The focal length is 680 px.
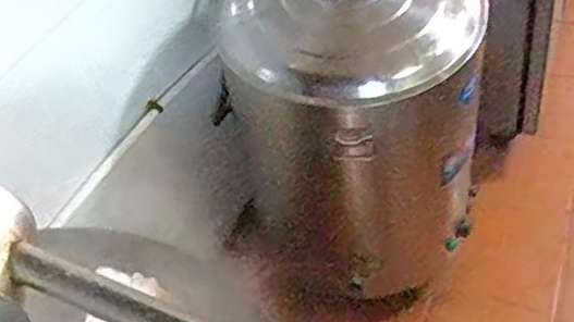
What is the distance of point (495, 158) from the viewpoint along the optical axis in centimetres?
190.8

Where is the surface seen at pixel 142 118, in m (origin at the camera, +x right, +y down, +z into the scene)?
(-0.304, -0.095, 1.497)

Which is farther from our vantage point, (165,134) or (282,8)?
(165,134)

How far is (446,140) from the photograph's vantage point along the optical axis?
4.889ft

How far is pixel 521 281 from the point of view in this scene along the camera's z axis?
1800 millimetres

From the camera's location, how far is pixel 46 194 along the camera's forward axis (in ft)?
4.304

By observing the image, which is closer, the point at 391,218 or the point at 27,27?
the point at 27,27

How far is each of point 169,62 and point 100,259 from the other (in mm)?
852

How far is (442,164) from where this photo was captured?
5.016ft

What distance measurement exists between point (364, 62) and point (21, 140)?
2.044 ft

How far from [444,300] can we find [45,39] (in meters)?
1.122

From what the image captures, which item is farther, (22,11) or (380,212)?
(380,212)

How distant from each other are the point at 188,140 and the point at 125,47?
251 millimetres

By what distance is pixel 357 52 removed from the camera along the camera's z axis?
4.047 feet

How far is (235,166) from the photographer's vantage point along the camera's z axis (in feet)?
5.289

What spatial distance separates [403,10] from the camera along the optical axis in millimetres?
1304

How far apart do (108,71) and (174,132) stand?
0.696 feet

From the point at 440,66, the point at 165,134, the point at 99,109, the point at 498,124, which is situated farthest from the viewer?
the point at 498,124

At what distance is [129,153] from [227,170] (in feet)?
0.729

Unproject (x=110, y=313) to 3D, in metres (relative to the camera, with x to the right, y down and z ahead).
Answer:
(-0.112, 0.097, 0.468)

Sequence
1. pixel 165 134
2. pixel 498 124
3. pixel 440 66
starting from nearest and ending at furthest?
pixel 440 66
pixel 165 134
pixel 498 124

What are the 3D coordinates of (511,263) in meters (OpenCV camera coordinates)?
(0.599, 0.273, 1.801)

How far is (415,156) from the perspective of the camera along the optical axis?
60.20 inches
